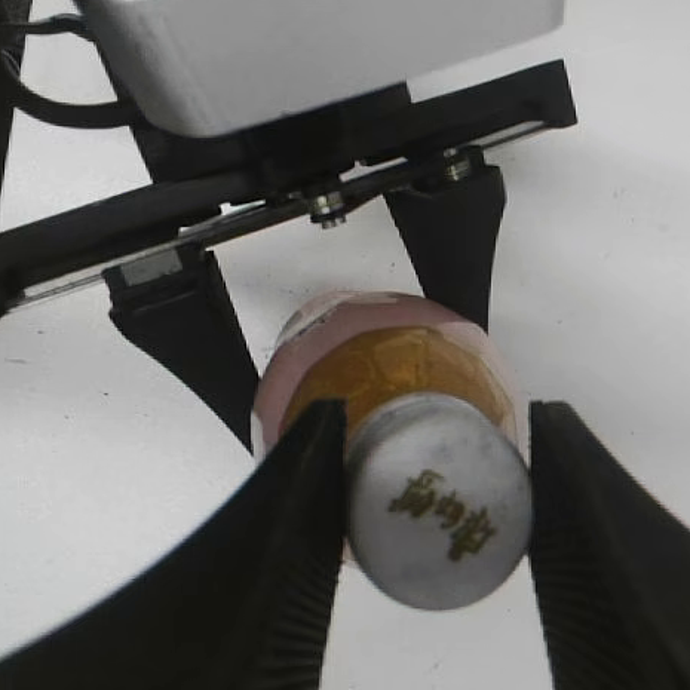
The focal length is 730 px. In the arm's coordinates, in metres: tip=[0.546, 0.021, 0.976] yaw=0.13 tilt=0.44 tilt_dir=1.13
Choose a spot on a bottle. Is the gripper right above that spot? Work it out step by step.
Bottle: pixel (438, 478)
Going straight down, the gripper lands at: (440, 459)
Gap right in the picture: about -0.004 m
Gap up in the picture: about 0.001 m
Picture right, in the arm's axes = (cos(yaw), sin(yaw)) = (cos(0.13), sin(0.13)) = (0.992, 0.130)
Picture up, in the arm's axes = (-sin(yaw), cos(yaw)) = (-0.130, 0.992)
Move = gap right * picture right + gap up * picture up = -0.004 * (0.992, 0.130) + 0.001 * (-0.130, 0.992) = (-0.004, 0.000) m
Target = tip + move = (0.546, 0.021) + (-0.004, 0.000) = (0.542, 0.021) m
Length of the move = sqrt((-0.004)^2 + 0.000^2) = 0.004 m
Lined up (within 0.02 m)? 0.004 < 0.02, so yes
